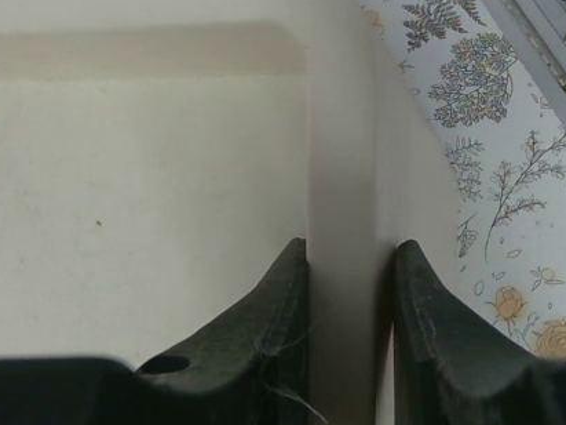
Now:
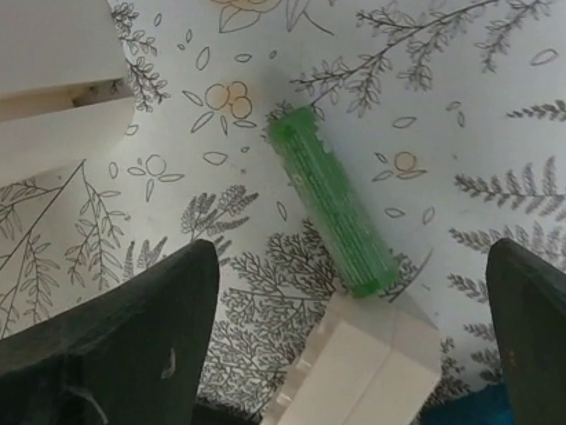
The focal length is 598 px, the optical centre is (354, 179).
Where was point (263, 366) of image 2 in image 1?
out of view
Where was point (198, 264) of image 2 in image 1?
on the gripper
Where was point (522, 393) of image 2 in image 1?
on the gripper
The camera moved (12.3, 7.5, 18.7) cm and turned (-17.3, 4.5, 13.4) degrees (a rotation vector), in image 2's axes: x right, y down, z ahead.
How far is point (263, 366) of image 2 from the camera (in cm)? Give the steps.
In image 1: out of view, so can't triangulate
Estimated depth: about 24.0 cm
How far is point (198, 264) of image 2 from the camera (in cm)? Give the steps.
In image 1: it moves with the camera, so can't triangulate
Estimated depth: about 12.9 cm
